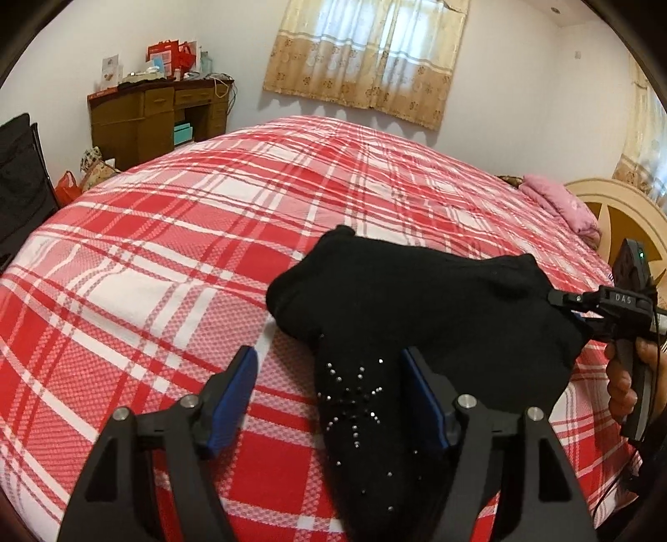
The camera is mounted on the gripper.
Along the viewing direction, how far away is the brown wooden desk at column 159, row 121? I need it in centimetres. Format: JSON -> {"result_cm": 103.1}
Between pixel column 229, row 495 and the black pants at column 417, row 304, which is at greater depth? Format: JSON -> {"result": "black pants at column 417, row 304"}
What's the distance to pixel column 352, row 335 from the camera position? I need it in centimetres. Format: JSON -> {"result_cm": 9.9}
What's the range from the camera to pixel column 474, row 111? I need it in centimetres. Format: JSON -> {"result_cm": 151.7}
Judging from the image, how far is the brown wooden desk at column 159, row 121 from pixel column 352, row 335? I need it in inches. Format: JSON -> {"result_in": 66.0}
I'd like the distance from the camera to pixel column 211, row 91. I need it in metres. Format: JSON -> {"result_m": 1.391}
